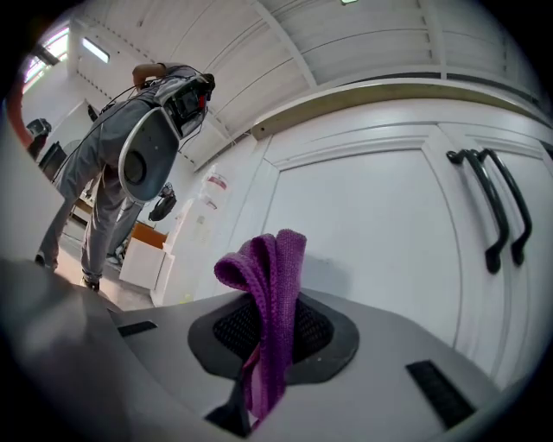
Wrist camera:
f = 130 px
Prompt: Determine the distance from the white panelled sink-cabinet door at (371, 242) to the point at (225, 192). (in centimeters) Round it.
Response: about 124cm

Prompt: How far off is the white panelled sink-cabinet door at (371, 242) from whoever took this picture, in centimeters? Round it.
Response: about 9cm

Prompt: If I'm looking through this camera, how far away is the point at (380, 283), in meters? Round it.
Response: about 0.07m

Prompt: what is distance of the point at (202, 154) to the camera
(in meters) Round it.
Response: about 3.00m

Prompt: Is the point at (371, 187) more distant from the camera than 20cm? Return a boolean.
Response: false

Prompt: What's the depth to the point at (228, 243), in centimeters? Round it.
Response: about 18cm

